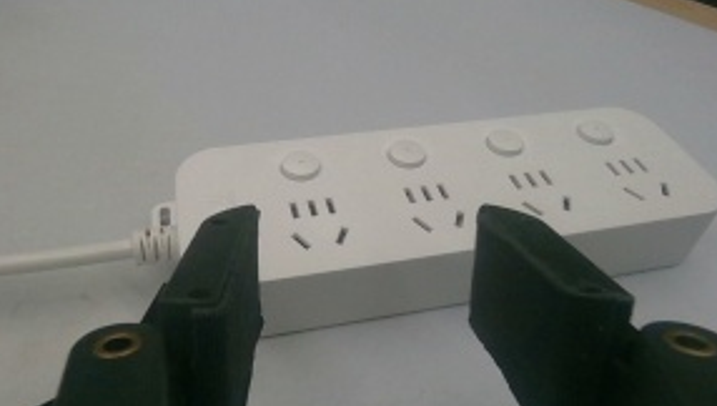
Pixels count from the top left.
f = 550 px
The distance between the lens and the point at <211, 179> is 19 cm.
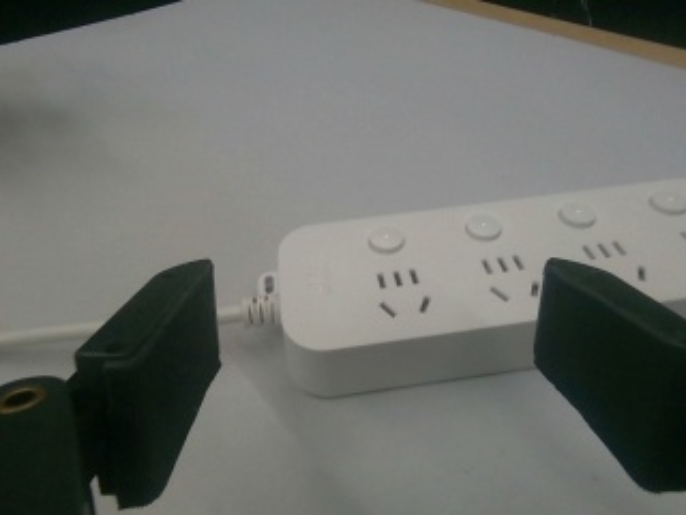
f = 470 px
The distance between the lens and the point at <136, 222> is 26 cm.
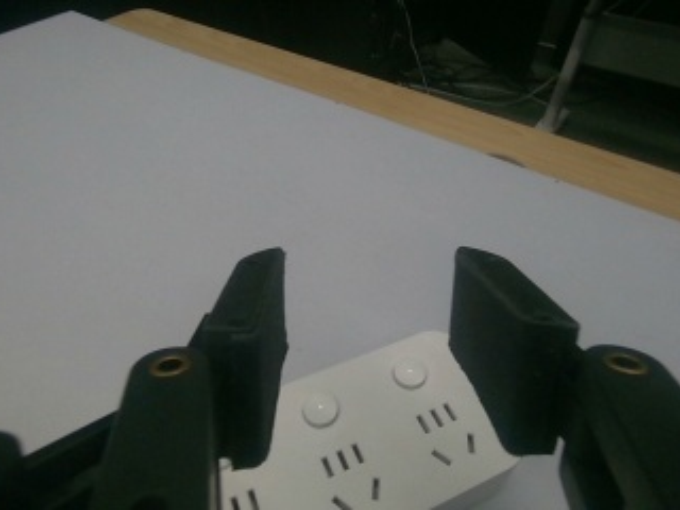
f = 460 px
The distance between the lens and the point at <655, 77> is 117 cm.
